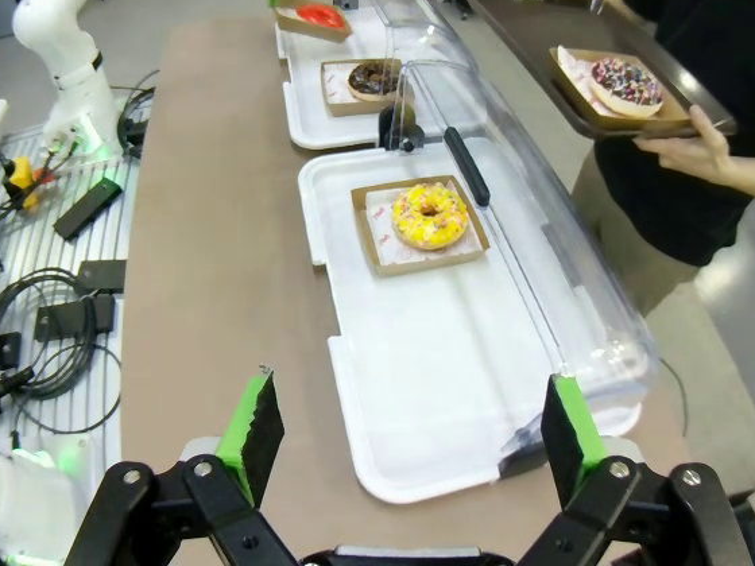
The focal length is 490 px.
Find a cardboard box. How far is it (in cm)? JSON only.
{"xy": [434, 259], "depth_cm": 57.0}
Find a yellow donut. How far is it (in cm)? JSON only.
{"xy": [429, 214], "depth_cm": 61.0}
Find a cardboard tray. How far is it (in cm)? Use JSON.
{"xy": [672, 117], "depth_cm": 46.0}
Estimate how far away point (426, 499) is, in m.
0.425
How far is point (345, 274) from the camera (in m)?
0.571
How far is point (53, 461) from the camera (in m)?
0.519
